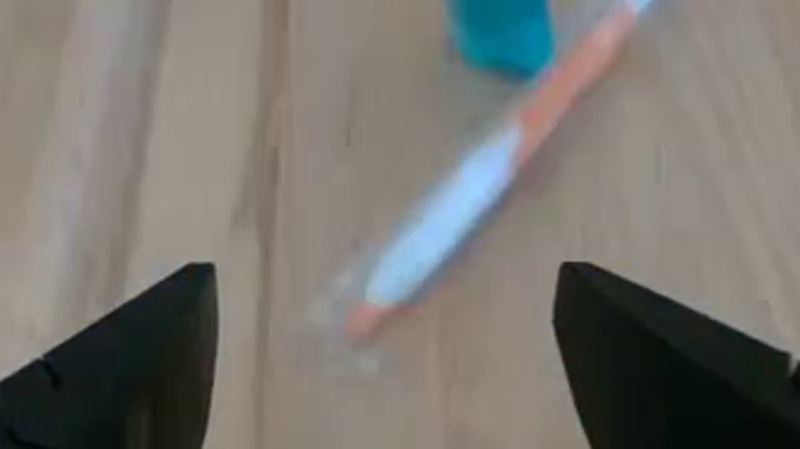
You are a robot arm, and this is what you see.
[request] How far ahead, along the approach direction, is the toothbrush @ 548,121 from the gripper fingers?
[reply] 4.0 in
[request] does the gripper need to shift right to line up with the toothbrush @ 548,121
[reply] yes
